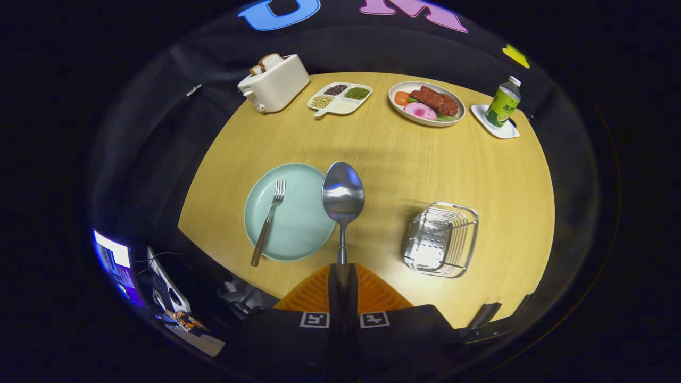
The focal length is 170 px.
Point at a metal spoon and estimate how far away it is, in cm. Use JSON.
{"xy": [341, 189], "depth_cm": 16.7}
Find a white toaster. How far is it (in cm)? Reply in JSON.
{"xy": [270, 88], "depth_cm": 36.0}
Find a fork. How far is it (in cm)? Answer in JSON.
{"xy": [280, 185], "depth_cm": 34.5}
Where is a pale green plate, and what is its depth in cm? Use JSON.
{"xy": [301, 225], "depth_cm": 31.2}
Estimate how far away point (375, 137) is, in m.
0.352
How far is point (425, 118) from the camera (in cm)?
33.0
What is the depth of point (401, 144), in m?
0.334
